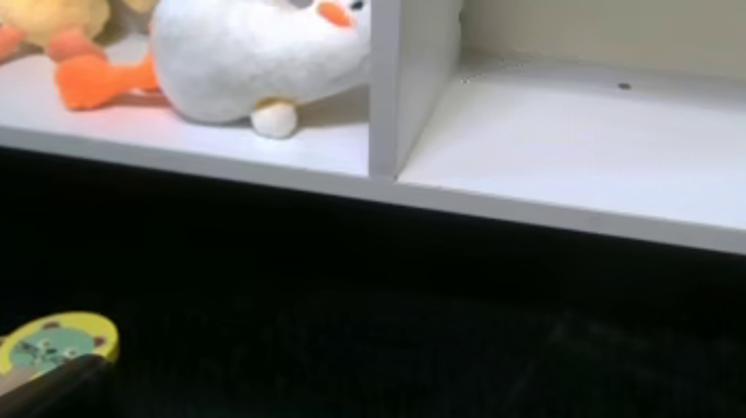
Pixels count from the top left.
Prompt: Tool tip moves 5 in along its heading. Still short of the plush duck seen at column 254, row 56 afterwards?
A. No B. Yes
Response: B

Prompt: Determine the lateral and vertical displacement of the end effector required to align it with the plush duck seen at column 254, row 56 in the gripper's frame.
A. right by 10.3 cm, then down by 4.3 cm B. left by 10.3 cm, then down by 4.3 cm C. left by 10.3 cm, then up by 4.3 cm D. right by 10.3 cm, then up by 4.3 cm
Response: B

